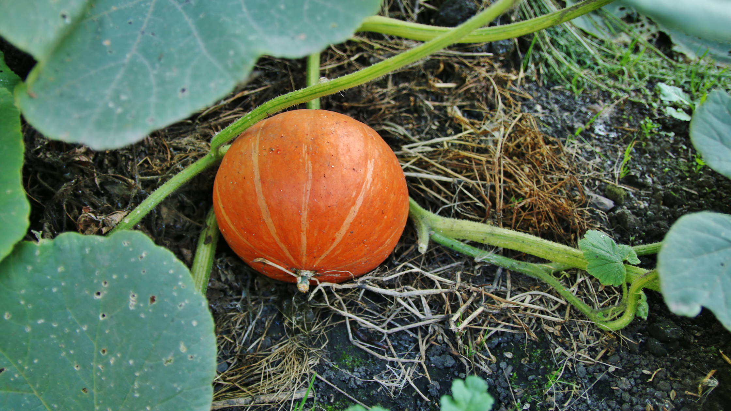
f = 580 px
Exceeds 90 mm in width: the orange pumpkin?
Answer:
Yes
between the orange pumpkin and the green vine stem at 505,239 which is further from camera
Answer:
The green vine stem
what depth is the hairy vine stem at 531,270 at
(Unit: mm)
Answer:
601 mm
Range to the green foliage at 606,257, in mm?
Answer:
527 mm
The green vine stem at 505,239 — how wide is it in reality, in mm?
Answer:
19 mm
